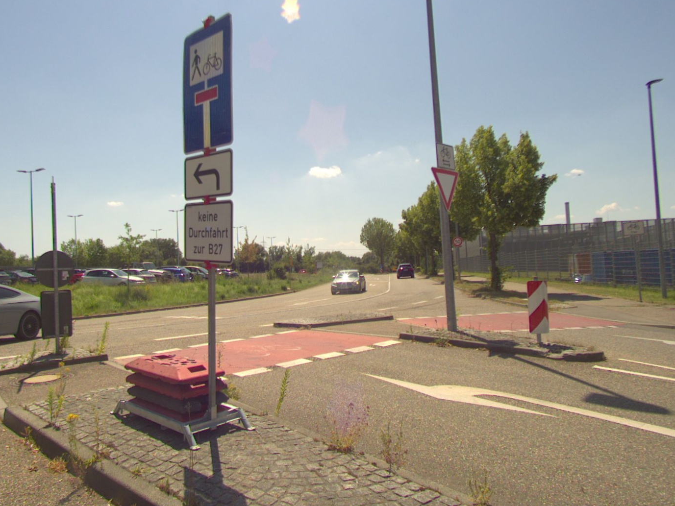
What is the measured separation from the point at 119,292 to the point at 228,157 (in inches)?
918

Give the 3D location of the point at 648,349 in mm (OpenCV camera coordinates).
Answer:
(4631, 1403, 8023)

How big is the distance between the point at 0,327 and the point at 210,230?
9790 millimetres

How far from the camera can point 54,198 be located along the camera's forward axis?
7.46 meters

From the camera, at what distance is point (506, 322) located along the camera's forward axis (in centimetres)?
1219

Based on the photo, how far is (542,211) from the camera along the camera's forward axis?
883 inches

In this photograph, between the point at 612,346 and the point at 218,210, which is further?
the point at 612,346

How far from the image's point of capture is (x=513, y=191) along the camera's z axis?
21066mm

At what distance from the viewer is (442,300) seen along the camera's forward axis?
67.7 ft

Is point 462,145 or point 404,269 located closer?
point 462,145

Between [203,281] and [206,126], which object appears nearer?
[206,126]

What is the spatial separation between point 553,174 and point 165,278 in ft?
73.6

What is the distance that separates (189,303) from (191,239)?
73.7 ft

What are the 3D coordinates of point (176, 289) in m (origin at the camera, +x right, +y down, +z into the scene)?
(-9.49, 2.13, 27.97)

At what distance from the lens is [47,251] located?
24.3 feet

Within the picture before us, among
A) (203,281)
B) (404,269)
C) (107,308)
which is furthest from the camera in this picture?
(404,269)

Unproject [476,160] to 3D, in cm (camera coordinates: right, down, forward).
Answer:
(632, -413, 2350)

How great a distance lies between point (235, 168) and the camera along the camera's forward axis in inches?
131

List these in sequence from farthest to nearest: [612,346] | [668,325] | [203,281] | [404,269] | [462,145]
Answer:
[404,269] → [203,281] → [462,145] → [668,325] → [612,346]

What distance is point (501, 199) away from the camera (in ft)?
75.6

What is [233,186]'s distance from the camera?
3.34 metres

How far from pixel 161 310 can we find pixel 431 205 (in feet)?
74.2

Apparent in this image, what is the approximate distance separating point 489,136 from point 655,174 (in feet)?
21.5
